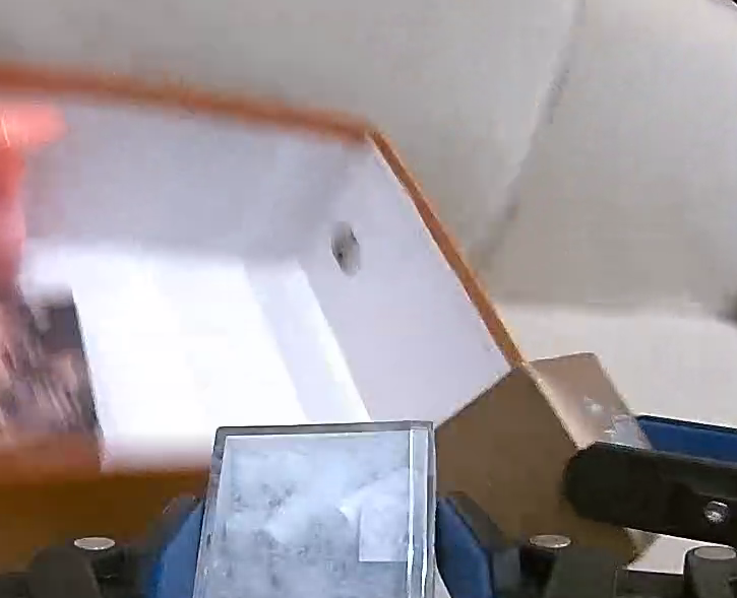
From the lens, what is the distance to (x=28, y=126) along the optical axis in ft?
1.021

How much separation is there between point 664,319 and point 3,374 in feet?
1.930

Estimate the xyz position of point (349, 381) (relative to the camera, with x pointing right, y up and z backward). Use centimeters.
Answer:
(-1.1, -4.7, -43.6)

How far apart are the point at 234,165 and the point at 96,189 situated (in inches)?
2.89

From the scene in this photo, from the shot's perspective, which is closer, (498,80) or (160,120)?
(160,120)

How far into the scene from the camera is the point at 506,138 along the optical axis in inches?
19.77

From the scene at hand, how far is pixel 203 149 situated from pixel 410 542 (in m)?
0.289

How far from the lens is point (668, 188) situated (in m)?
0.616

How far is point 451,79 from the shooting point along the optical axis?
455 millimetres

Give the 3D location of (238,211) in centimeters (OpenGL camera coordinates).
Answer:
(-7.1, 4.8, -41.6)

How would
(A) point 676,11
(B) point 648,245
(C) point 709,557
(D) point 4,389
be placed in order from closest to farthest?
(C) point 709,557
(D) point 4,389
(A) point 676,11
(B) point 648,245

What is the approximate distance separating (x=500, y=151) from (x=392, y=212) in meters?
0.136

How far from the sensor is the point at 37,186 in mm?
344

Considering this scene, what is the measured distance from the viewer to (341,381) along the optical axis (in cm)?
43.5

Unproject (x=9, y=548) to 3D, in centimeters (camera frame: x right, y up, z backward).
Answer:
(-11.1, -7.7, -20.9)

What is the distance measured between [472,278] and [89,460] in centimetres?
21.4

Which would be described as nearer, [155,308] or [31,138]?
[31,138]

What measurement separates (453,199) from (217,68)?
0.196m

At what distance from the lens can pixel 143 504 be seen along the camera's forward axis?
0.213 m

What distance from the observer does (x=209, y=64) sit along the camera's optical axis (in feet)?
1.216

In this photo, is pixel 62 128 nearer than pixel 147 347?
Yes

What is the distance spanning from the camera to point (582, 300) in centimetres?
64.5

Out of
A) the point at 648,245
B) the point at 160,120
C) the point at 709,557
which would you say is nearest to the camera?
the point at 709,557
